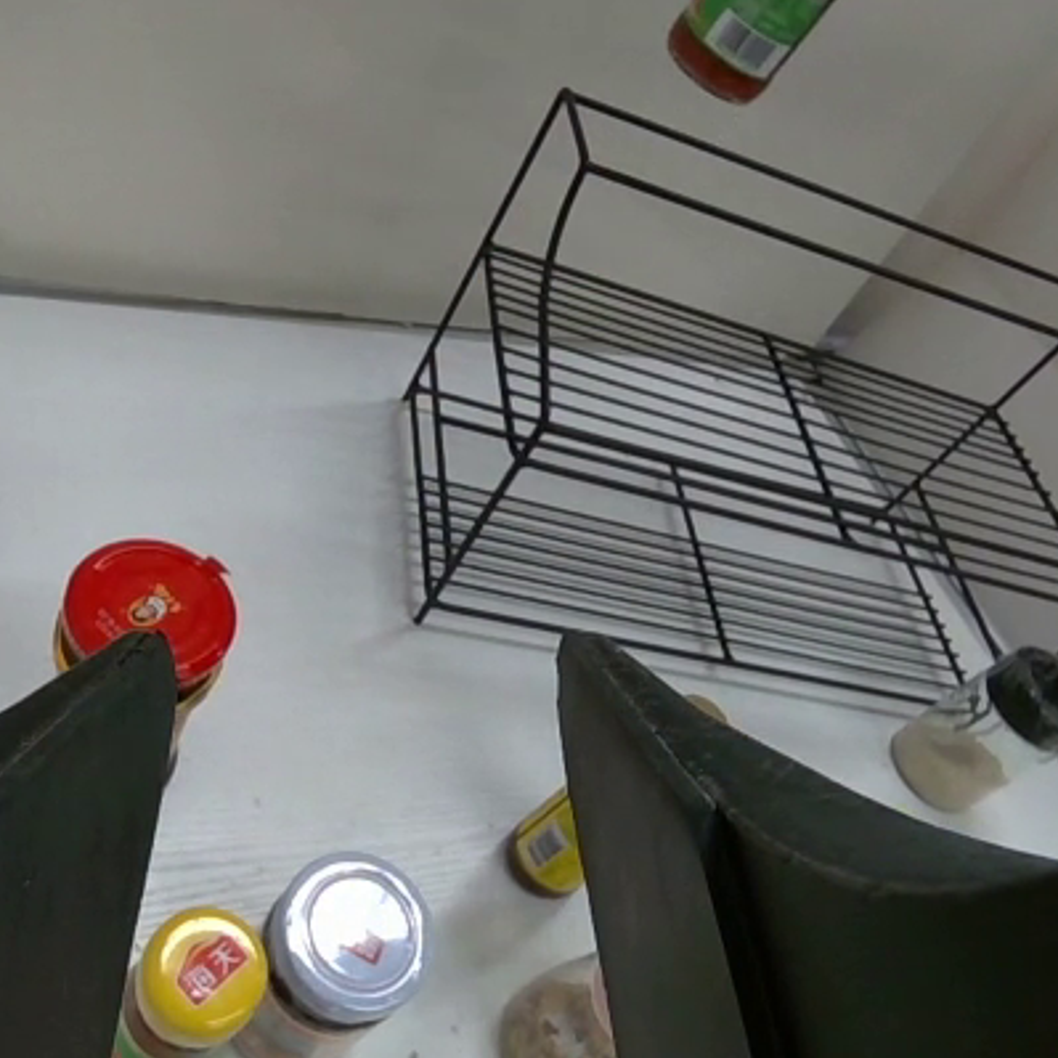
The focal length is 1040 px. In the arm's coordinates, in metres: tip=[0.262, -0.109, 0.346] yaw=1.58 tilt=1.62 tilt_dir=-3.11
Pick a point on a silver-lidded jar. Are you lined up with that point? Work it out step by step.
Silver-lidded jar: at (348, 934)
Going straight down, the gripper lands at: (163, 997)
Offset right in the image ≈ 0.077 m
Offset up in the image ≈ 0.059 m
Image right, in the arm's axes = (cos(yaw), sin(yaw)) = (cos(1.58), sin(1.58)) = (-0.009, 1.000)
Image up, in the arm's axes = (-sin(yaw), cos(yaw)) = (-1.000, -0.009)
Move = offset right * image right + offset up * image up = 0.077 * (-0.009, 1.000) + 0.059 * (-1.000, -0.009) = (-0.060, 0.076) m
Goal = tip + move = (0.262, -0.109) + (-0.060, 0.076) = (0.202, -0.033) m
Distance to move = sqrt((-0.060)^2 + 0.076^2) = 0.097 m
Lined up (within 0.02 m)? 0.097 >= 0.02, so no
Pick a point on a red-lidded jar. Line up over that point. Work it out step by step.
Red-lidded jar: at (136, 587)
Going straight down, the gripper lands at: (163, 997)
Offset right in the image ≈ -0.026 m
Offset up in the image ≈ 0.162 m
Image right, in the arm's axes = (cos(yaw), sin(yaw)) = (cos(1.58), sin(1.58)) = (-0.009, 1.000)
Image up, in the arm's axes = (-sin(yaw), cos(yaw)) = (-1.000, -0.009)
Move = offset right * image right + offset up * image up = -0.026 * (-0.009, 1.000) + 0.162 * (-1.000, -0.009) = (-0.162, -0.027) m
Goal = tip + move = (0.262, -0.109) + (-0.162, -0.027) = (0.100, -0.136) m
Distance to move = sqrt((-0.162)^2 + (-0.027)^2) = 0.164 m
Lined up before the move (within 0.02 m)? 0.164 >= 0.02, so no
